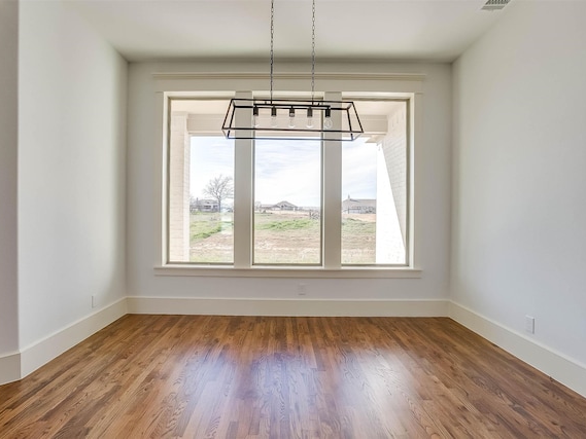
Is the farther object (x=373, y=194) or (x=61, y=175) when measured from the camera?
(x=373, y=194)

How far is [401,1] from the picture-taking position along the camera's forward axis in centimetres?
288

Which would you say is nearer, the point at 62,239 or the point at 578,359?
the point at 578,359

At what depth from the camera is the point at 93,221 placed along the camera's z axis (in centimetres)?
328

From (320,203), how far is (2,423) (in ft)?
11.0

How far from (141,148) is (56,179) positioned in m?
1.37

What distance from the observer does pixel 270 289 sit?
3.96 metres

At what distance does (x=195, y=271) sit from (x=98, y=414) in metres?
2.10

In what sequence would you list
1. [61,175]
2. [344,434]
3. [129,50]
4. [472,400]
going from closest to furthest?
1. [344,434]
2. [472,400]
3. [61,175]
4. [129,50]

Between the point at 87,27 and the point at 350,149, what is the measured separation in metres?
3.11

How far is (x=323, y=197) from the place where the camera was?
159 inches

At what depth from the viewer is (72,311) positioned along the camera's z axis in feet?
9.64

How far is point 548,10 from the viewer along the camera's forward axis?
8.55 ft

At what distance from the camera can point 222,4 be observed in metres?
2.91

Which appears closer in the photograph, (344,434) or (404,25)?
(344,434)

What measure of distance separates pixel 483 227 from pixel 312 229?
189cm

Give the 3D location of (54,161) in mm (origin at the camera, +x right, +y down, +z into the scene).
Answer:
(-2022, -488, 2687)

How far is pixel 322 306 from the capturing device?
394 centimetres

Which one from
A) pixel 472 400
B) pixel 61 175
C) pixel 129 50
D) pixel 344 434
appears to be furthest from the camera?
pixel 129 50

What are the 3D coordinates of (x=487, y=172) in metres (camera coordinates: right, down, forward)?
(1.99, -0.48, 3.35)

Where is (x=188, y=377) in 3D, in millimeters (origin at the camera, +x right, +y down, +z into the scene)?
(-767, 1170, 2365)

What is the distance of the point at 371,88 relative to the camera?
156 inches

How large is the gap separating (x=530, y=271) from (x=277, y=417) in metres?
2.38
